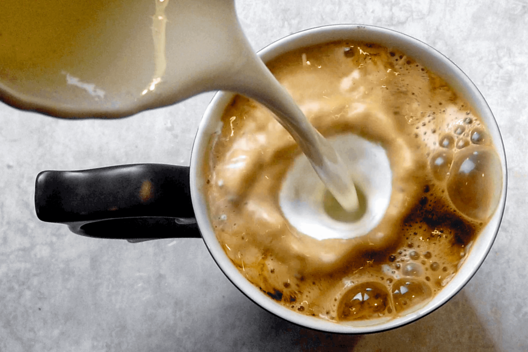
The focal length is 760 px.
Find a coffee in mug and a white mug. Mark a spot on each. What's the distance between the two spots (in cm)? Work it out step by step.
Coffee in mug: at (410, 184), depth ≈ 21.2 cm
White mug: at (197, 180), depth ≈ 19.9 cm
Difference in the image plane ≈ 5.9 cm
Depth difference = 21.2 - 19.9 = 1.3 cm
Total distance = √(difference in the image plane² + depth difference²) = √(5.9² + 1.3²) = 6.0 cm
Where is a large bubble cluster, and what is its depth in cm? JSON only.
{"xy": [468, 170], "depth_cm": 20.2}
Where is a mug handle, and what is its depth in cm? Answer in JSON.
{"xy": [118, 201], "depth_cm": 19.0}
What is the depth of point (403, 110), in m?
0.212
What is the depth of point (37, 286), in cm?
27.0
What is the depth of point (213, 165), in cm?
21.1
